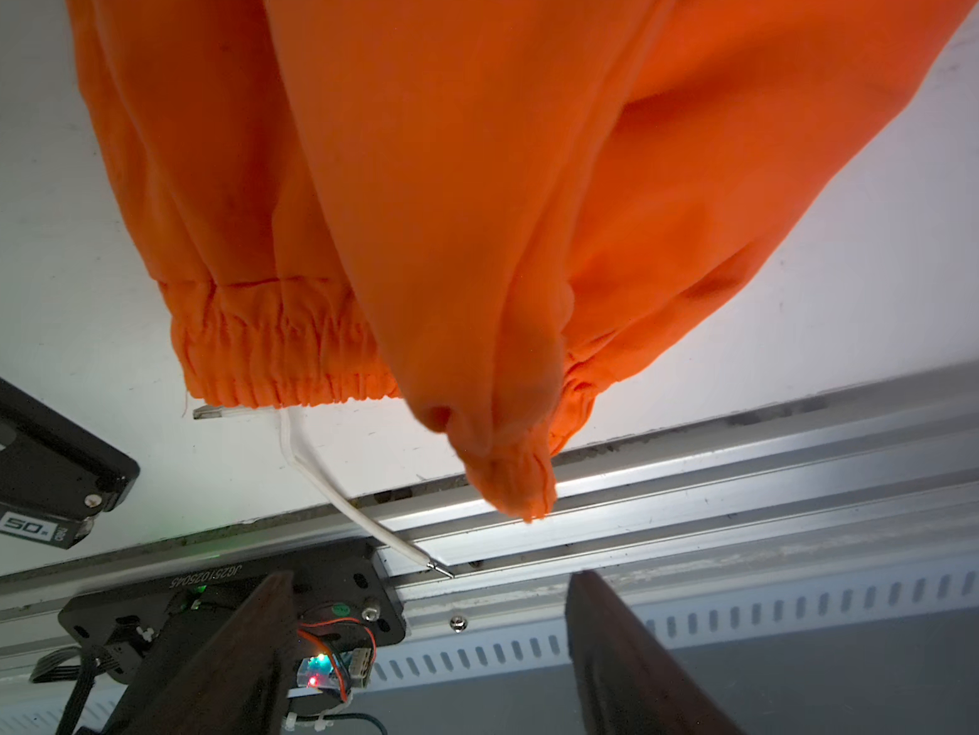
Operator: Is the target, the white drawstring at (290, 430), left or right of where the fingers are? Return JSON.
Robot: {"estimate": "left"}
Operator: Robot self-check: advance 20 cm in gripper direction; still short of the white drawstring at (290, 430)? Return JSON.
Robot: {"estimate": false}
